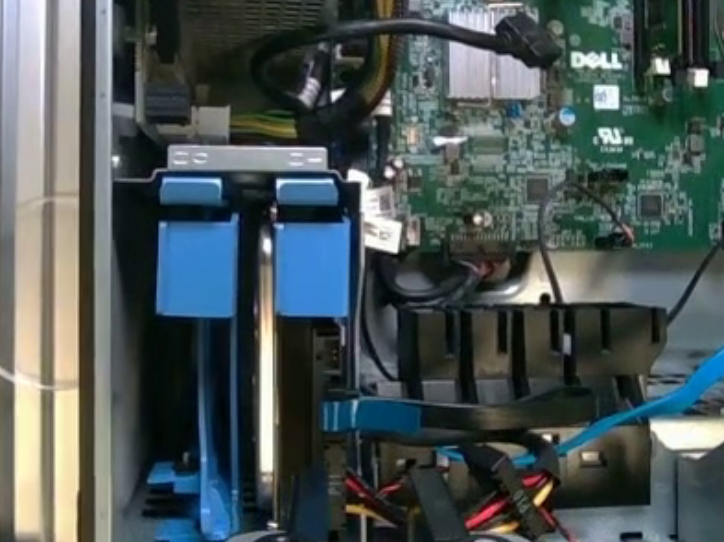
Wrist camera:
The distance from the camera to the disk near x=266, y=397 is 20.9 centimeters.
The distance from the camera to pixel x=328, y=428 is 19.8 centimeters.
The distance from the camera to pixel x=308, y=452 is 21.0 centimeters.
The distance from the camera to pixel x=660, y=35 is 34.0 centimeters.
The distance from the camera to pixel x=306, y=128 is 26.9 centimeters.
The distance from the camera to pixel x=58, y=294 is 34.5 centimeters.
